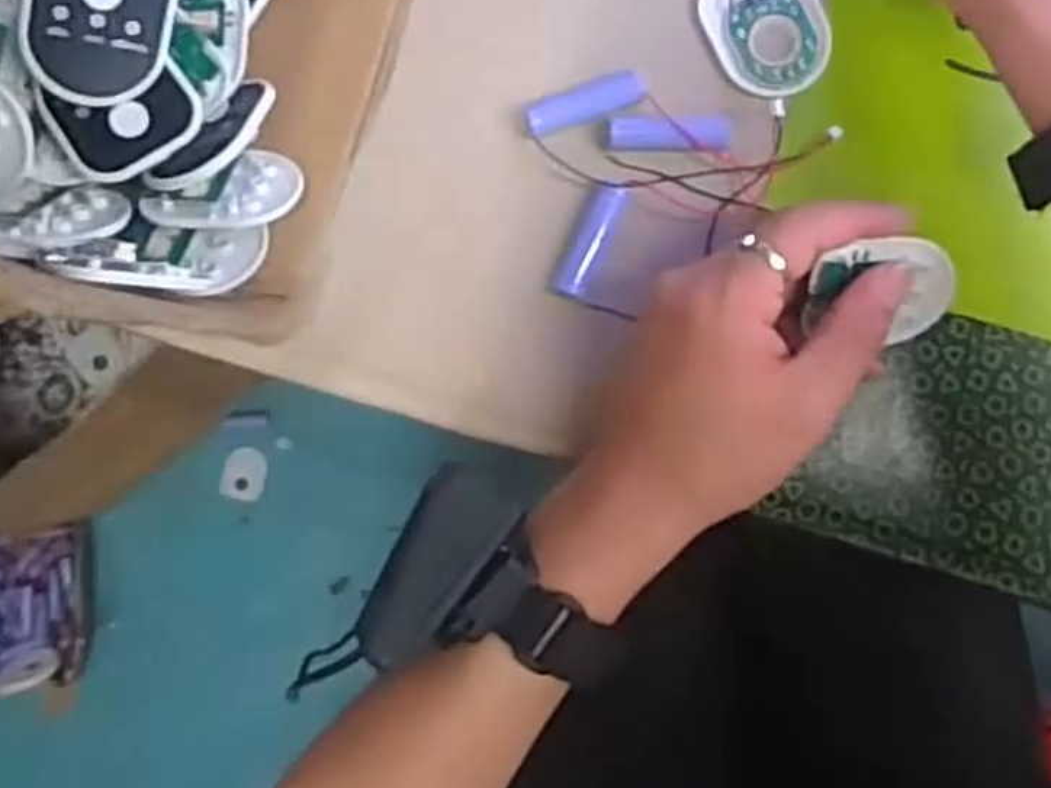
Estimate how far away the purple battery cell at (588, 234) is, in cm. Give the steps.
Opposite edges: (614, 183), (561, 296)
Actual size ≈ 5.1 cm
Apparent size = √((614 − 561)² + (296 − 183)²) = 125 px
Focal length ≈ 1090 px
Depth = focal length × actual size / apparent size = 1090 × 5.1 / 125 = 44.5 cm
